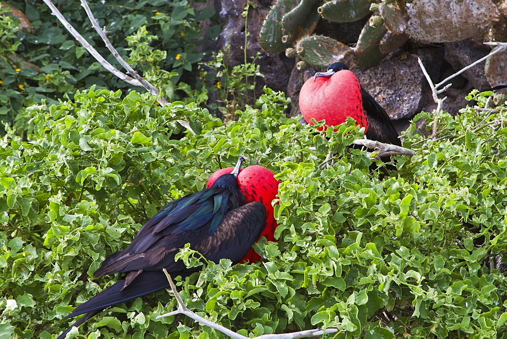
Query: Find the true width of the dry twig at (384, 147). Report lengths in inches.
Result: Maybe 1.3 in.
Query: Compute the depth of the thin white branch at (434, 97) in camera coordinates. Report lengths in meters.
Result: Maybe 2.176 m.
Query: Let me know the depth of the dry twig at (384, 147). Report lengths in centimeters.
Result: It's about 190.4 cm away.
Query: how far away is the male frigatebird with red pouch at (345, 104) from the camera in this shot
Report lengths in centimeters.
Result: Close to 222.4 cm.
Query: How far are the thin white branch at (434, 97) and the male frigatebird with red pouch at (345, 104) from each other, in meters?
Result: Roughly 0.261 m.
